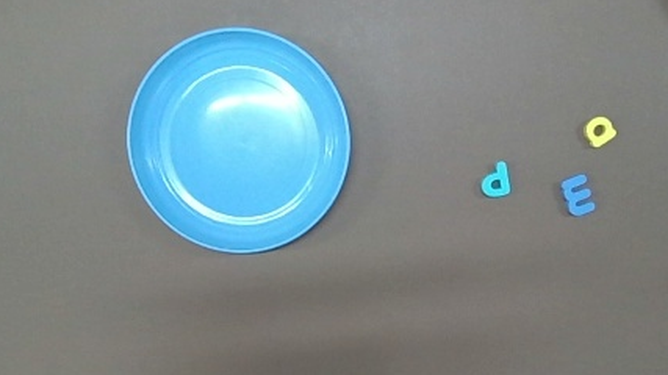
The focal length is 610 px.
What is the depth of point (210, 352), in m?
0.59
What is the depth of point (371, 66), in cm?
55.1
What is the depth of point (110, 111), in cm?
55.5
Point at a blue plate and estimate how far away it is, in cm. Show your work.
Position in the image: (240, 125)
Edge pixels: (239, 28), (239, 252)
Span in pixels = 252 - 28 = 224 px
Actual span ≈ 19.8 cm
Depth = focal length · actual span / span in pixels = 610 · 19.8 / 224 = 53.9 cm
